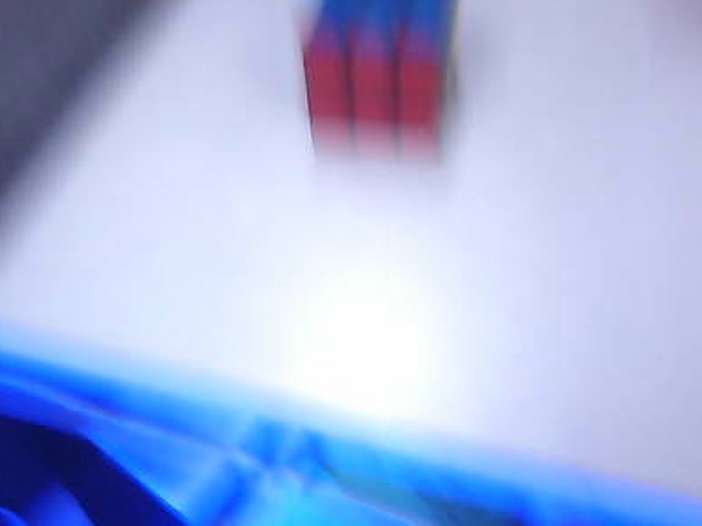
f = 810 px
greater camera distance (the point at (207, 232), the point at (426, 451)): the point at (207, 232)
the cube at (377, 54) distance from lens: 31.9 cm
measured depth of the point at (424, 31): 31.8 cm
lens-to-point at (422, 426) distance: 27.0 cm
the point at (487, 338) depth value: 29.2 cm
